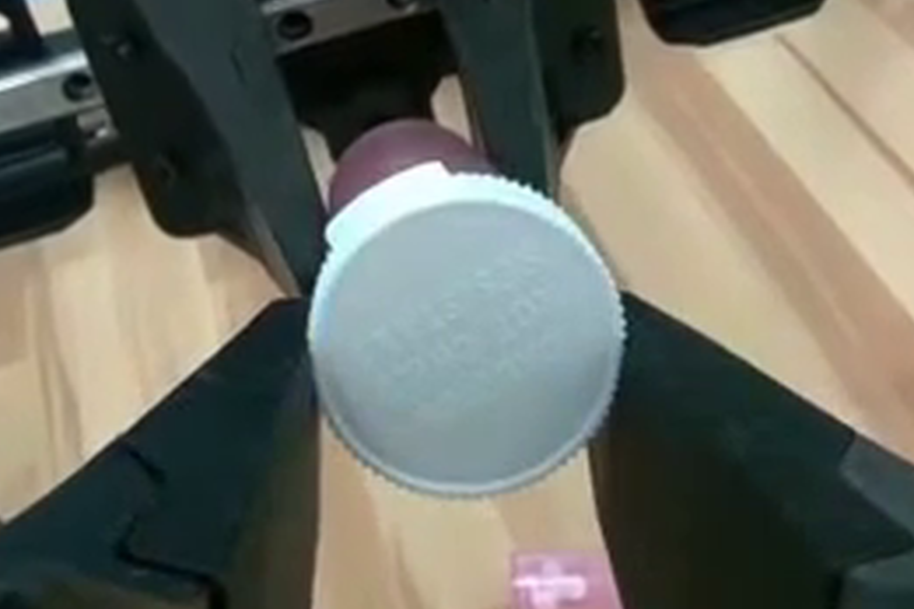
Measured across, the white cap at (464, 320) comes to 1.0 inches.
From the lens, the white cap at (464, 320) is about 3.6 inches away.
